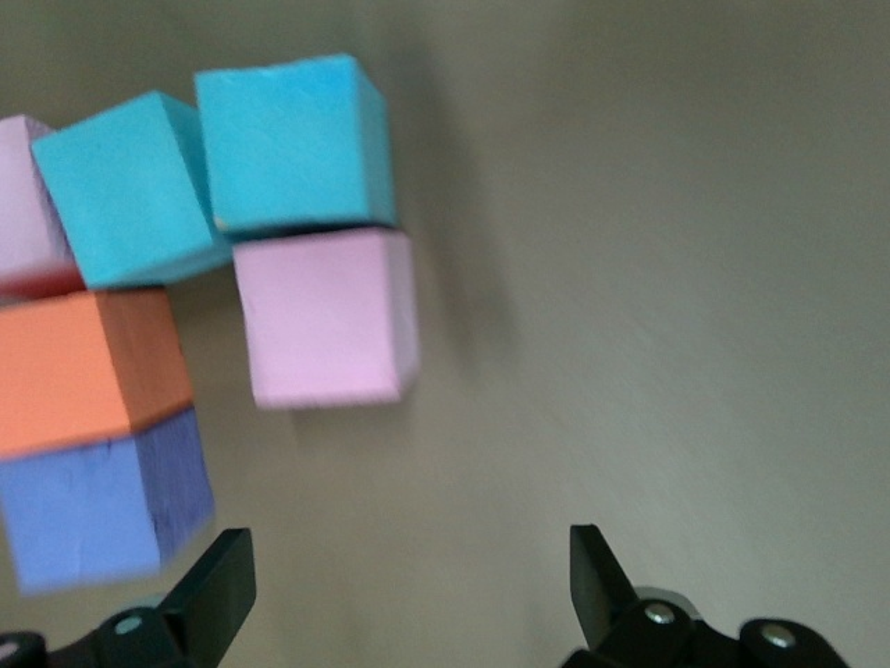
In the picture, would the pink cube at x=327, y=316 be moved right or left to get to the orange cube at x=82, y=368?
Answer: Left.
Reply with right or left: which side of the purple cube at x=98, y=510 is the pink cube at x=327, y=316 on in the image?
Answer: Right.
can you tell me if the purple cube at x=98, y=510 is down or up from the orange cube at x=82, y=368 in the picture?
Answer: Down.
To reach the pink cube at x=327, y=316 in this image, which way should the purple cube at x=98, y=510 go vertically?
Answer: Up.
